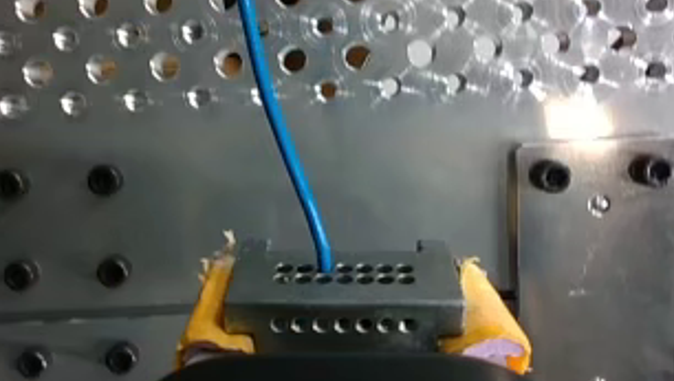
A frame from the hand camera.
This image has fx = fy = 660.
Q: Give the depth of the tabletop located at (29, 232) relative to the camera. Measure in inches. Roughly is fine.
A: 8 in, roughly.
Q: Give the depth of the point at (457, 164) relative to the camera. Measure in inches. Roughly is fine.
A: It's about 8 in away.
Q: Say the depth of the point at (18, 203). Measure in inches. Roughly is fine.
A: Looks like 8 in.
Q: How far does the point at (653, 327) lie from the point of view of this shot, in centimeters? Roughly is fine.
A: Somewhere near 21 cm.
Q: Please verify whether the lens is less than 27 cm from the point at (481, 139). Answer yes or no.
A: Yes.
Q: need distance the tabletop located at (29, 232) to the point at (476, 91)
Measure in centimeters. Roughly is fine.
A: That's roughly 15 cm.
